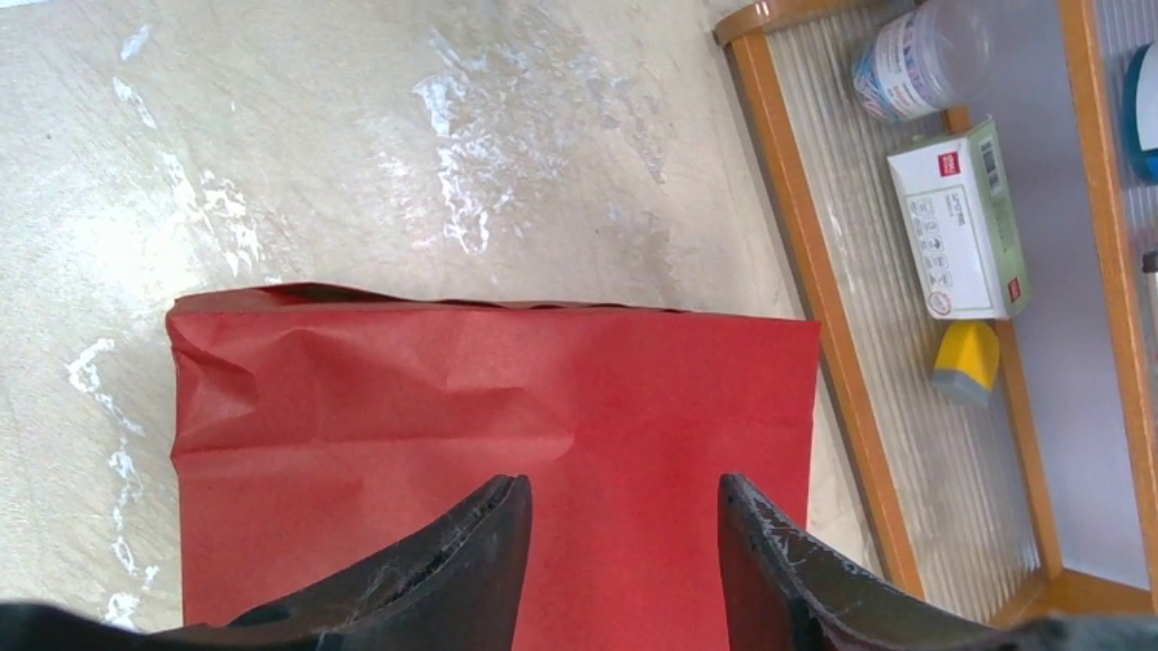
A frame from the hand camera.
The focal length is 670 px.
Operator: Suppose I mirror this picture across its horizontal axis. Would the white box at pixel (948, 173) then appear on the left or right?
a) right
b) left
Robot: a) right
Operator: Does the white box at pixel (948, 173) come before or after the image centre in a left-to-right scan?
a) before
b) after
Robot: b) after
